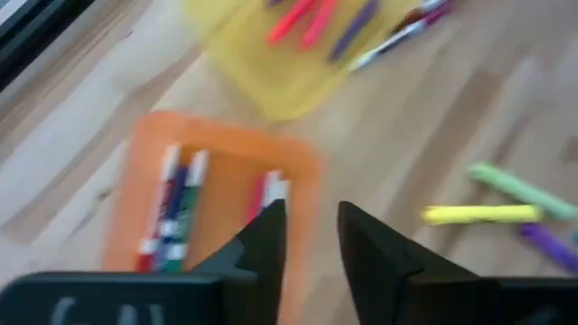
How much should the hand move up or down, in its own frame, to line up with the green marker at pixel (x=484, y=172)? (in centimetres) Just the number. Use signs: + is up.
-5.2
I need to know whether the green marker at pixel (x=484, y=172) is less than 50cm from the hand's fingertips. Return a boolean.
true
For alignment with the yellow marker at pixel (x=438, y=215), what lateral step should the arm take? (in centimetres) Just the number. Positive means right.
13.0
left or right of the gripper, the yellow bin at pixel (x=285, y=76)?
left
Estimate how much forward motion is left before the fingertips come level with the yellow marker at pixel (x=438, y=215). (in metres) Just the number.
0.150
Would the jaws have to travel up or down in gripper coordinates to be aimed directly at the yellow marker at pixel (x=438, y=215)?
down
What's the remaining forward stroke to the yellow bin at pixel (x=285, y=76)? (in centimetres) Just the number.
18.3
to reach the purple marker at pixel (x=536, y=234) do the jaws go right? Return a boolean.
true
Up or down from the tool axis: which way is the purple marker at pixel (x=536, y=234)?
down
